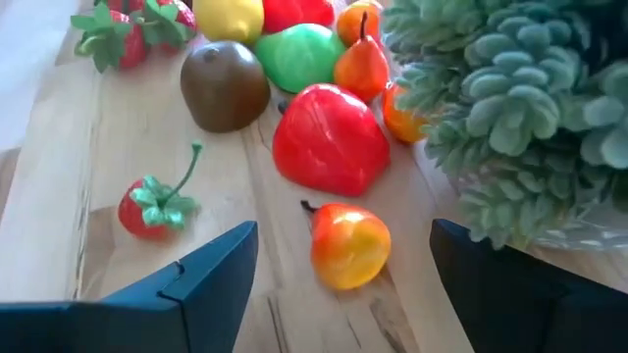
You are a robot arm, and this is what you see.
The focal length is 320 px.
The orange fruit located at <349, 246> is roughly 3.0 cm across.
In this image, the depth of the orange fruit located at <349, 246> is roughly 11.4 cm.
